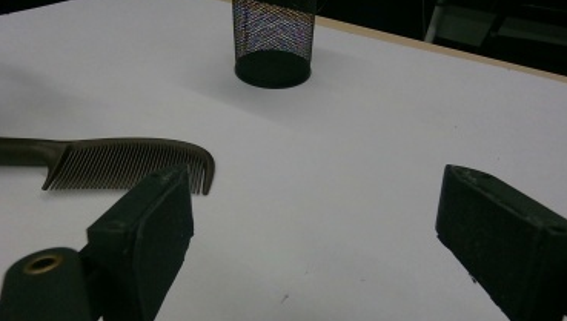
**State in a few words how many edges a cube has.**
Twelve edges.

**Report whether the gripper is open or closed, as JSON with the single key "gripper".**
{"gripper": "open"}

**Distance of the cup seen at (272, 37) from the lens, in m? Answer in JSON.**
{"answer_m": 0.305}

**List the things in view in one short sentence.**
A dark comb and a black mesh cup are on a white tabletop, with the two gripper fingers in front.

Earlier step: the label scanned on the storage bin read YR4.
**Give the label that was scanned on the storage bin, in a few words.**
The label was YR4.

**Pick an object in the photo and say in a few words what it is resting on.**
The comb is on the white tabletop.

